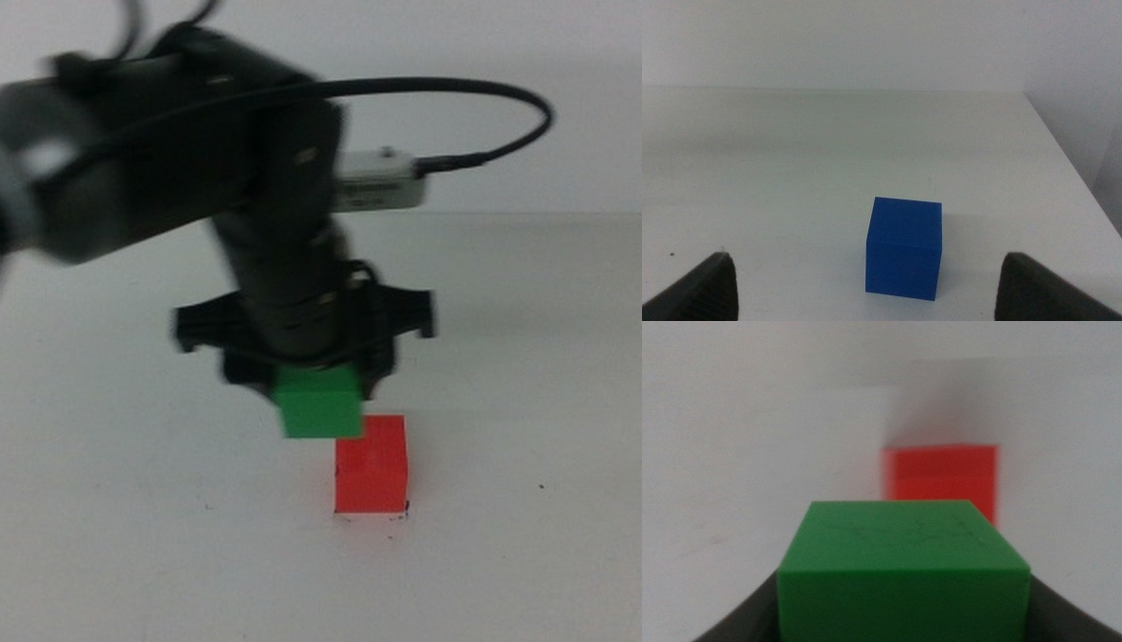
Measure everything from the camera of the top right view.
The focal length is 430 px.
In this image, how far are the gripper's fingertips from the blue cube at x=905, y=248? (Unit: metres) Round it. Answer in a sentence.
The blue cube at x=905, y=248 sits 0.16 m from the gripper's fingertips.
